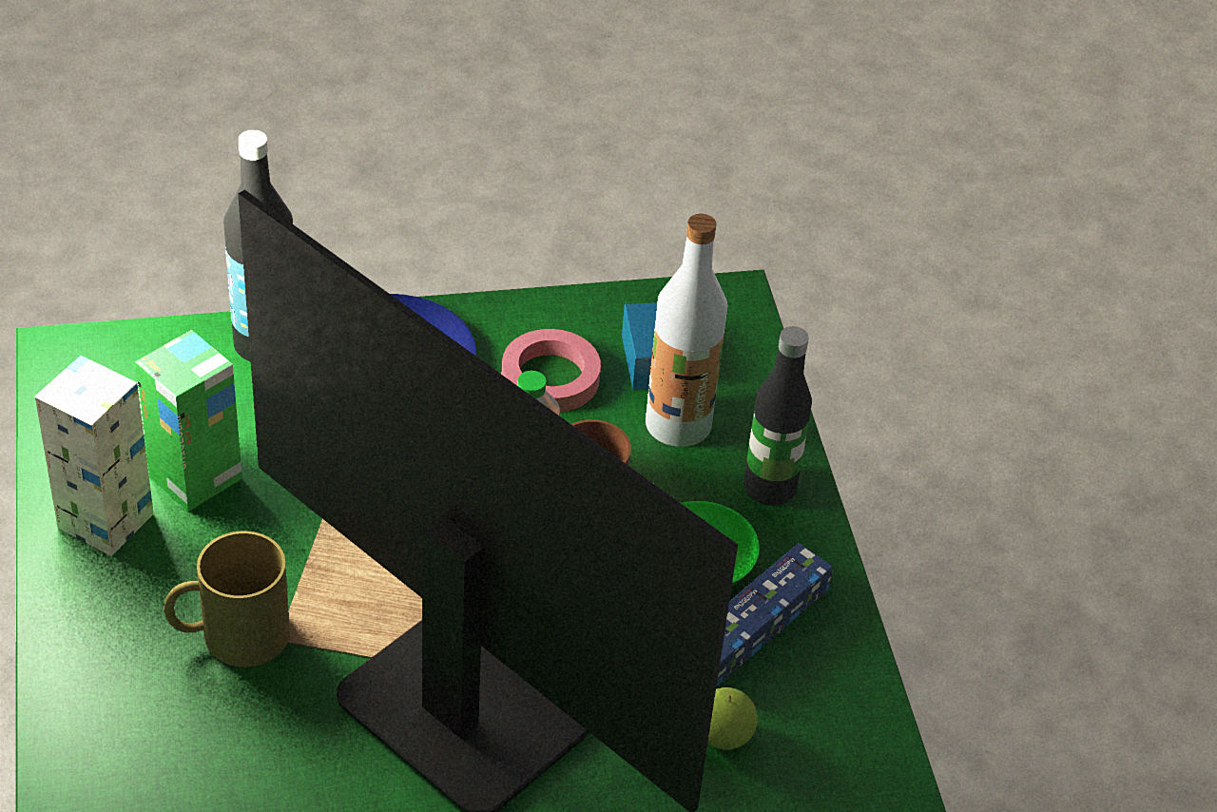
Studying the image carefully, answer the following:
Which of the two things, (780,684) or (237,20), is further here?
(237,20)

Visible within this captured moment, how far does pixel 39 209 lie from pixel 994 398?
170.9 centimetres

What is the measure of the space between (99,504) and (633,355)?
2.068 ft

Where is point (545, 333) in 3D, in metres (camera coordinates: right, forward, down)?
(-0.074, 2.637, -0.085)

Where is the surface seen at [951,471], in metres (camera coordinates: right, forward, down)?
(0.561, 3.701, 0.107)

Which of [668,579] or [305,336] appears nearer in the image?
[668,579]

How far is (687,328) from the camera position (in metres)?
2.424

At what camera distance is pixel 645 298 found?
272.5 cm

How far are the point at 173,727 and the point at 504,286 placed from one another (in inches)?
70.97

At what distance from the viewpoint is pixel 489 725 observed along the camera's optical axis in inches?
88.74

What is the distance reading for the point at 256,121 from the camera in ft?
13.869

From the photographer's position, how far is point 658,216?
4.105 metres

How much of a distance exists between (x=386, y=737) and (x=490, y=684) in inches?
4.81

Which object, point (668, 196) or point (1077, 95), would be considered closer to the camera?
point (668, 196)

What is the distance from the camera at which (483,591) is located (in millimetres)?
2109

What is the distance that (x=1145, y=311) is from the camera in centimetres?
400.3

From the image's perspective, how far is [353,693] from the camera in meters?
2.271
